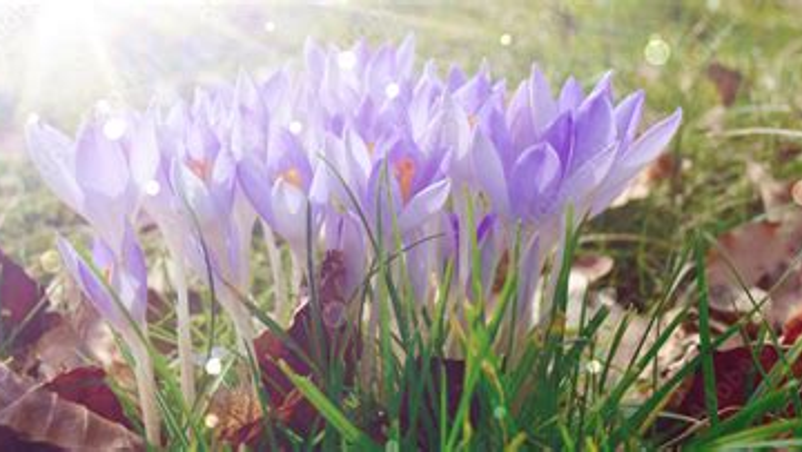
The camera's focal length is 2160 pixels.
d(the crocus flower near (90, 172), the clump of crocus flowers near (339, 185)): 7.8 centimetres.
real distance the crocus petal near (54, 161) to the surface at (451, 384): 14.6 centimetres.
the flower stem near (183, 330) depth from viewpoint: 69.6 centimetres.
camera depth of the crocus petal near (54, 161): 68.6 centimetres.
